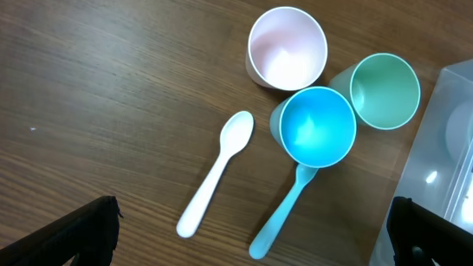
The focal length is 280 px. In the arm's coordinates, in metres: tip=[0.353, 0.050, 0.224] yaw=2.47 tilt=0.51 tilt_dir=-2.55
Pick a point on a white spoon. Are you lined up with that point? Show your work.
White spoon: pixel (236, 133)
Where the gripper would land: (220, 146)
Offset right in the picture: about 0.017 m
Offset up in the picture: about 0.015 m
Picture right, in the arm's axes = (cos(yaw), sin(yaw)) = (cos(2.47), sin(2.47)) = (-0.783, 0.622)
Picture up, in the arm's axes = (-sin(yaw), cos(yaw)) = (-0.622, -0.783)
Move = offset right * picture right + offset up * picture up = 0.017 * (-0.783, 0.622) + 0.015 * (-0.622, -0.783) = (-0.023, -0.001) m
Goal = tip + move = (0.353, 0.050) + (-0.023, -0.001) = (0.330, 0.049) m
Length of the move = sqrt((-0.023)^2 + (-0.001)^2) = 0.023 m
Lined up (within 0.02 m)? 0.023 >= 0.02, so no
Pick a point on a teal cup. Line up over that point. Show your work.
Teal cup: pixel (379, 85)
Where the gripper would land: (220, 146)
Offset right in the picture: about 0.185 m
Offset up in the picture: about 0.072 m
Picture right, in the arm's axes = (cos(yaw), sin(yaw)) = (cos(2.47), sin(2.47)) = (-0.783, 0.622)
Picture up, in the arm's axes = (-sin(yaw), cos(yaw)) = (-0.622, -0.783)
Move = offset right * picture right + offset up * picture up = 0.185 * (-0.783, 0.622) + 0.072 * (-0.622, -0.783) = (-0.190, 0.059) m
Goal = tip + move = (0.353, 0.050) + (-0.190, 0.059) = (0.163, 0.109) m
Length of the move = sqrt((-0.190)^2 + 0.059^2) = 0.199 m
Lined up to begin with (within 0.02 m)? 0.199 >= 0.02, so no
